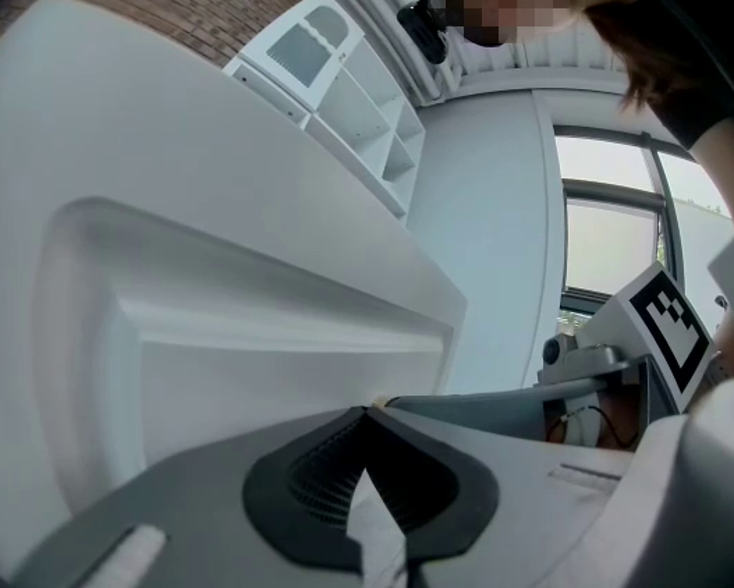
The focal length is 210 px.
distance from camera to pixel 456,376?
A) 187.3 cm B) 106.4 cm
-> B)
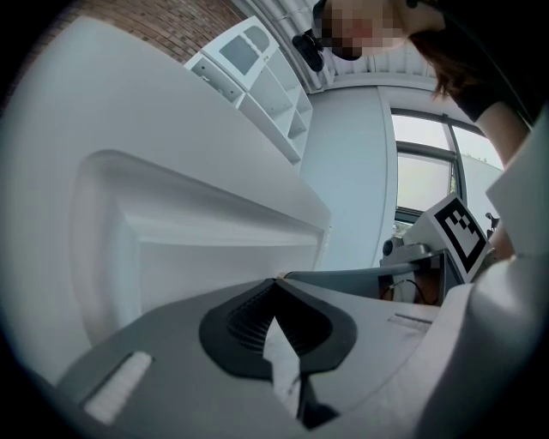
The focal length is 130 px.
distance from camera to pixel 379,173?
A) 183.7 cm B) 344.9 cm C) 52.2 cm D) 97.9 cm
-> D)
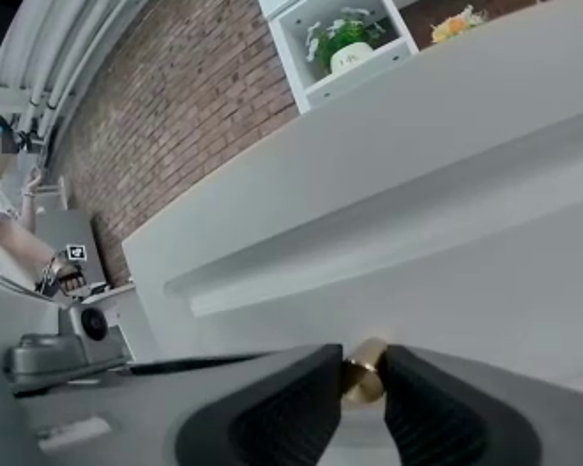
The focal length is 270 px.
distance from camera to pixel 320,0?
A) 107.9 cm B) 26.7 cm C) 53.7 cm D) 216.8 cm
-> C)
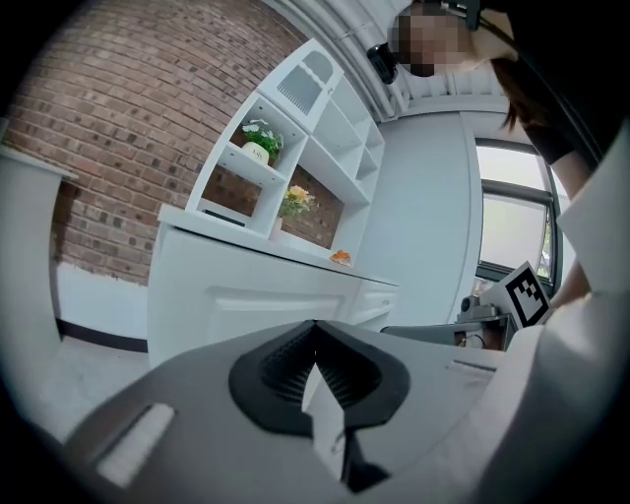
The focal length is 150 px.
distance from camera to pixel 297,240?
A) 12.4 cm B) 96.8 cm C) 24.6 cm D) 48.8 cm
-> B)
